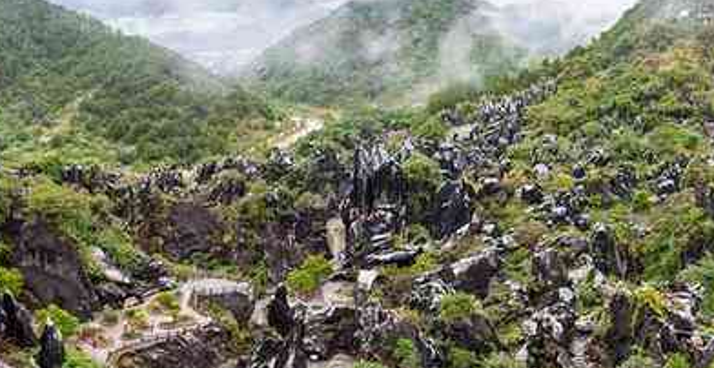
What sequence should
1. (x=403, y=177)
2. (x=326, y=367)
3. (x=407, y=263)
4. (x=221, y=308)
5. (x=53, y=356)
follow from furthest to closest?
1. (x=403, y=177)
2. (x=407, y=263)
3. (x=221, y=308)
4. (x=326, y=367)
5. (x=53, y=356)

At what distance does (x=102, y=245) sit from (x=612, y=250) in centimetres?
3056

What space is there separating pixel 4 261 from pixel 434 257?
24.9 metres

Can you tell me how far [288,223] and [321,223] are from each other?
2549mm

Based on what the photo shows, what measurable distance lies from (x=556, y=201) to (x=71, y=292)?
3366 cm

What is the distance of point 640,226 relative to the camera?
2326 inches

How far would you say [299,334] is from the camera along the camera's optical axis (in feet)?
125

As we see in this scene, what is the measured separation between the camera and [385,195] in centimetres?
6816

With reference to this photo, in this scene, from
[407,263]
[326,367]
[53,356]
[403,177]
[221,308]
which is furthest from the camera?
[403,177]

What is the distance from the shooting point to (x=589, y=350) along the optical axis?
40.8 metres

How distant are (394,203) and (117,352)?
1219 inches

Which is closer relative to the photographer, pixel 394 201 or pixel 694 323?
pixel 694 323

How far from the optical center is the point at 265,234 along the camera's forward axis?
69.1m

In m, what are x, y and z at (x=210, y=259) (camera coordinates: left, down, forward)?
(10.75, 5.54, 66.64)

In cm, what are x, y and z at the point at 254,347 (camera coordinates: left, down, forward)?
(473, 750, 4191)

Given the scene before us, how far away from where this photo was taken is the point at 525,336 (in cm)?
4308

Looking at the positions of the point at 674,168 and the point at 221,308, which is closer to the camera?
the point at 221,308

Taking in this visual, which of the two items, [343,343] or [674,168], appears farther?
[674,168]

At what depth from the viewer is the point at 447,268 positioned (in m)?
51.6

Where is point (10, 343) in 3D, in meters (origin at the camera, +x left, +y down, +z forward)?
(13.15, 6.04, 34.71)

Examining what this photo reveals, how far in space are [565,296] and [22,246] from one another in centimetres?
2928

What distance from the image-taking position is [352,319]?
42970mm

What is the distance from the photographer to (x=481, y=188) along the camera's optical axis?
68.1 meters
